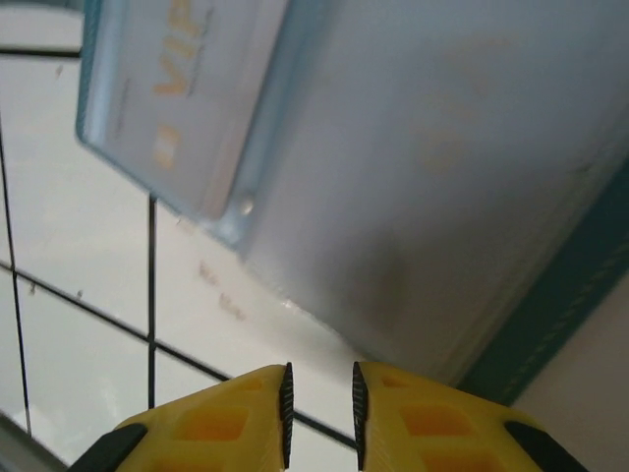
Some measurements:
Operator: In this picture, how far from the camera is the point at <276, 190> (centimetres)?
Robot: approx. 10.4 centimetres
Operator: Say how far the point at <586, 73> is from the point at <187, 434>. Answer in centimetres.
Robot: approx. 9.3 centimetres
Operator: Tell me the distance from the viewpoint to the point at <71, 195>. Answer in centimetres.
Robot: approx. 15.5 centimetres
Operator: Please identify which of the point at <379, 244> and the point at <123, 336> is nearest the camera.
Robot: the point at <379, 244>
